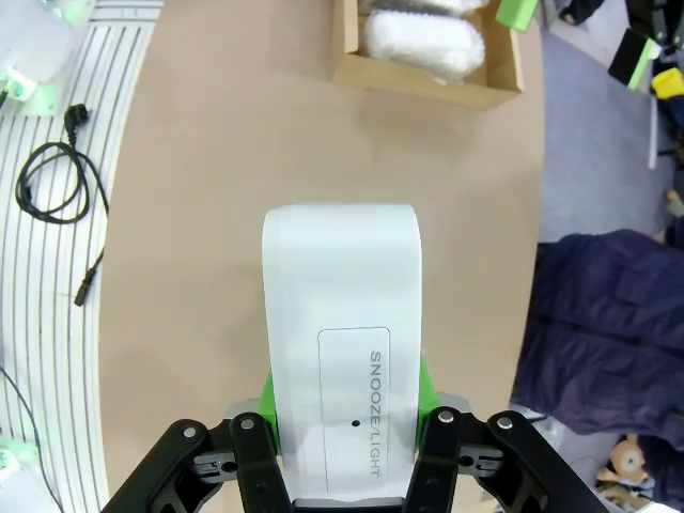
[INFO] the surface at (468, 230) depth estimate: 52 centimetres
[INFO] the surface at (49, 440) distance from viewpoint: 51 centimetres
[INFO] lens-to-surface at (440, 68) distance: 42 centimetres
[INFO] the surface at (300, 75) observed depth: 46 centimetres
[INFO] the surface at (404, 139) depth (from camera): 49 centimetres
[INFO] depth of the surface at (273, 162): 46 centimetres
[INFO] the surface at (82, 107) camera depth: 48 centimetres
